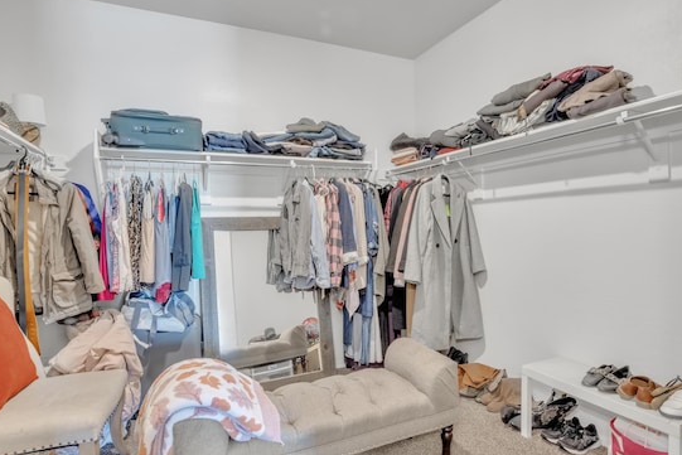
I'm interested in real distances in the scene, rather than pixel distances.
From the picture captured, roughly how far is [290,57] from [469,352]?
105 inches

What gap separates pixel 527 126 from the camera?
2130 mm

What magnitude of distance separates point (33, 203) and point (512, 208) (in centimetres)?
279

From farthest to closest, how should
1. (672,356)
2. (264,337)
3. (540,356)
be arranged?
1. (264,337)
2. (540,356)
3. (672,356)

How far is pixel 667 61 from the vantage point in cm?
175

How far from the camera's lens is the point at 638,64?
1.87 m

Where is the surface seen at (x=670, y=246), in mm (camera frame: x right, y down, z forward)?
(1495, 86, 1739)

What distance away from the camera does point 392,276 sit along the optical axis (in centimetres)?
298

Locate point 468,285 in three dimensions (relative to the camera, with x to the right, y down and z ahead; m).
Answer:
(0.88, 0.40, 2.69)

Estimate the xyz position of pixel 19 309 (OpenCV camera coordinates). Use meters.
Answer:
(-1.63, 0.42, 2.04)

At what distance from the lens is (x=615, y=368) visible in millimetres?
1884

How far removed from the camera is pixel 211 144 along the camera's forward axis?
264 centimetres

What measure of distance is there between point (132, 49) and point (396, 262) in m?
2.32

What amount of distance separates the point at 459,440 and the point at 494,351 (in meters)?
0.82

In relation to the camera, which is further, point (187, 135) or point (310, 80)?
point (310, 80)

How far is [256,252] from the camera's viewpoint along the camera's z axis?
2881 mm

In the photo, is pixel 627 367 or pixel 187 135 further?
pixel 187 135

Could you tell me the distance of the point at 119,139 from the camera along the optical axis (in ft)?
7.78

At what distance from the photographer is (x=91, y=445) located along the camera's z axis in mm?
1472

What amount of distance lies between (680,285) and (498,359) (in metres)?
1.25

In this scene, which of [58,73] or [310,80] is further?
[310,80]

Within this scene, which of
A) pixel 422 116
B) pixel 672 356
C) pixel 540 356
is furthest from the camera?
pixel 422 116

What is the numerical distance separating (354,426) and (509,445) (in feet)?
3.26
